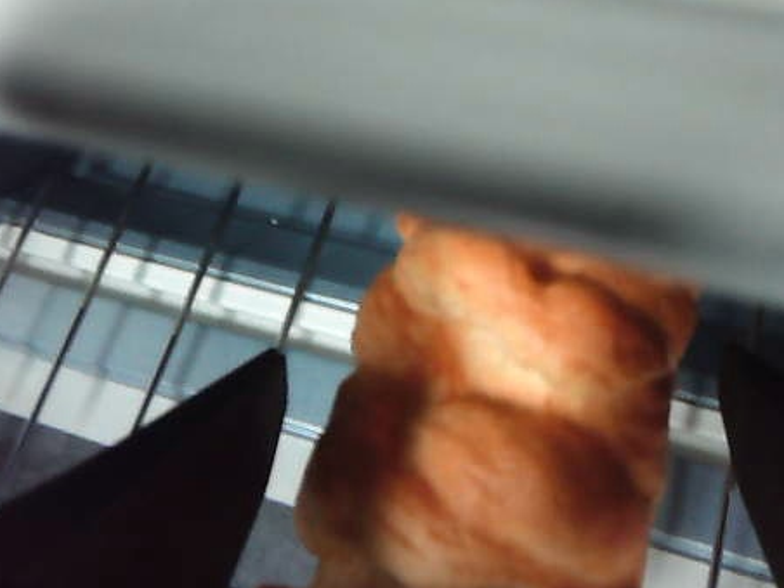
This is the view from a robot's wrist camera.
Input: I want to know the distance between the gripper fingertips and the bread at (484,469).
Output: 24 mm
